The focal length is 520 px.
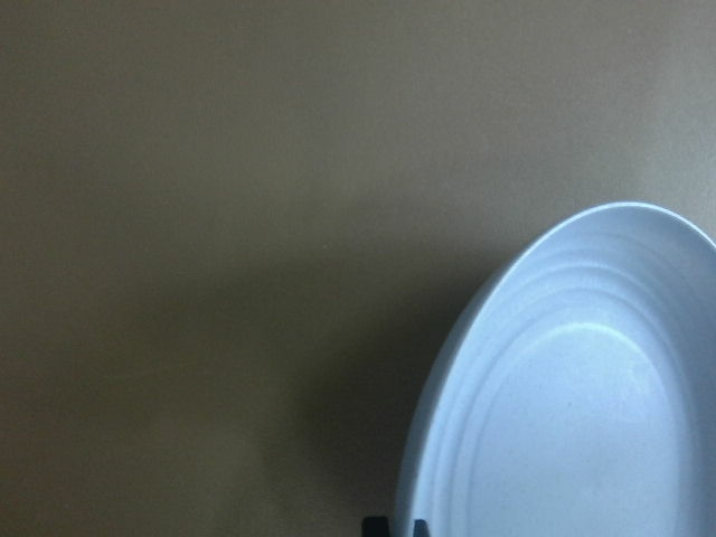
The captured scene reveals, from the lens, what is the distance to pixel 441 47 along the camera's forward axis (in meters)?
0.209

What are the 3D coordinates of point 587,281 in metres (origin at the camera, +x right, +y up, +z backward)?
(0.088, -0.004, -0.201)

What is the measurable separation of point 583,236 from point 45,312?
0.185 meters

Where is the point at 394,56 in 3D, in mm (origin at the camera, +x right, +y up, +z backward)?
(14, 84, -202)

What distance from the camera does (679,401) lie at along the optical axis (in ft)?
0.761

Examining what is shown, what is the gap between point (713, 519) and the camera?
9.33 inches

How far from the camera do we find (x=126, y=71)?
0.172 metres

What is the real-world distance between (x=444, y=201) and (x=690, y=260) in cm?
10.3

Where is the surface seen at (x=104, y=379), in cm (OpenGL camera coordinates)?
(-8.3, -3.6, -17.1)

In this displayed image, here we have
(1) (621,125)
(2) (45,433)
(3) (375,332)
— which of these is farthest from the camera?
(1) (621,125)

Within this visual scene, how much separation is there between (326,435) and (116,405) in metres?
0.073

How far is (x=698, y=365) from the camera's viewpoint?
231 millimetres

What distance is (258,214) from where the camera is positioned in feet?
0.610

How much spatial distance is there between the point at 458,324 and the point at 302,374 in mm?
60

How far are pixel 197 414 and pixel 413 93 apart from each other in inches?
5.68

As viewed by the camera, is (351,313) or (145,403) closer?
(145,403)

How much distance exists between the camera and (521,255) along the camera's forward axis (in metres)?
0.170

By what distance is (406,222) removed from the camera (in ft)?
0.667

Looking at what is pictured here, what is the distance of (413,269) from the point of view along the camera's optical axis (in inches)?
8.03

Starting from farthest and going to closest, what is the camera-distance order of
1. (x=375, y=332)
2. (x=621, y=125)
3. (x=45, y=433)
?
(x=621, y=125) > (x=375, y=332) > (x=45, y=433)

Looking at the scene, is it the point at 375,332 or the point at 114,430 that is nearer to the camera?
the point at 114,430

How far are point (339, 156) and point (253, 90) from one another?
0.126 ft

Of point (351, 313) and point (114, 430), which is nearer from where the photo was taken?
point (114, 430)
